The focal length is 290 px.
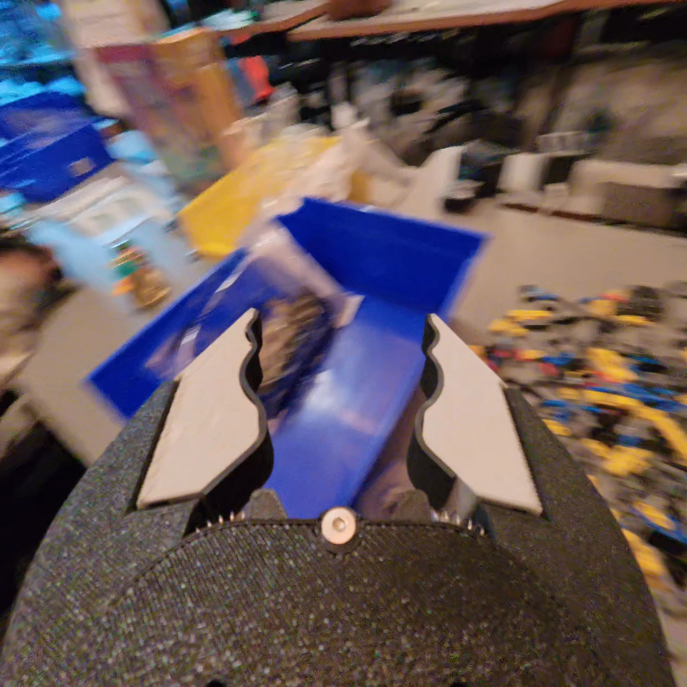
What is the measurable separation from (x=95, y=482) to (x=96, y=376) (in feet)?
0.689

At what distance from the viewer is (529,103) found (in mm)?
2356

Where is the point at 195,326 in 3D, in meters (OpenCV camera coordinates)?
(-0.131, -0.015, 0.255)

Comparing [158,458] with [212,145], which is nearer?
[158,458]

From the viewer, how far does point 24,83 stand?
123.87 inches

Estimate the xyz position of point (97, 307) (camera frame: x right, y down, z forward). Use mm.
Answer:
(-417, -62, 490)

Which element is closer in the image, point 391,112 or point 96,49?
point 96,49

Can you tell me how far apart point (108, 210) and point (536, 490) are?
95.5 centimetres

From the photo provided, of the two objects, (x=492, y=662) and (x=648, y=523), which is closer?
(x=492, y=662)

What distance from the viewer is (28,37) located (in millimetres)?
2881

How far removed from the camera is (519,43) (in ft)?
4.393

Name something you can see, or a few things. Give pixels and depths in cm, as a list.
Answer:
- blue bin (390,253): 31.8 cm

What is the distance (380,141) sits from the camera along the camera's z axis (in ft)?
7.724

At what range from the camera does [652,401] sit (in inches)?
9.59

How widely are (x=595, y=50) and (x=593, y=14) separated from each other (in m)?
2.819

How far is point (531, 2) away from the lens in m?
1.083

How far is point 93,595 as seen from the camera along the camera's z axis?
0.153 ft

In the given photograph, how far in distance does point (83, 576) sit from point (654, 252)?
1.739 ft
